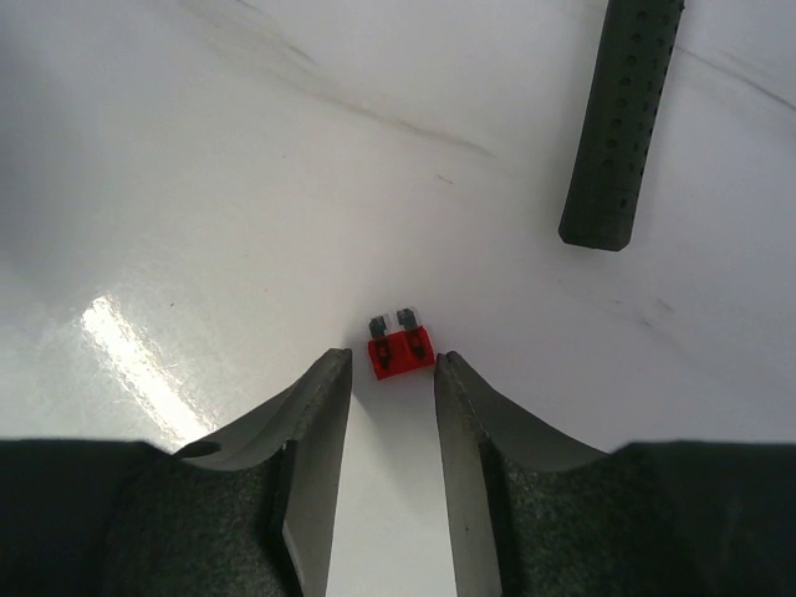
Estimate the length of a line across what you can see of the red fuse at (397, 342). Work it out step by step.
Real size ≈ 1.8 cm
Endpoints: (368, 351), (426, 334)
Size in pixels = sqrt((426 - 368)^2 + (351 - 334)^2) = 60 px
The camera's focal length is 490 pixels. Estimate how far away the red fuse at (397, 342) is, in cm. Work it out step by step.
Distance = focal length * real size / size in pixels = 490 * 1.8 / 60 = 14.7 cm
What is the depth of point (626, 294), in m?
0.148
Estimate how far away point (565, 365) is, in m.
0.152
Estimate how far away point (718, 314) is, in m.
0.149
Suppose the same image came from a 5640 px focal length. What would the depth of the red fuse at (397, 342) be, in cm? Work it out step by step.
Distance = focal length * real size / size in pixels = 5640 * 1.8 / 60 = 169.2 cm
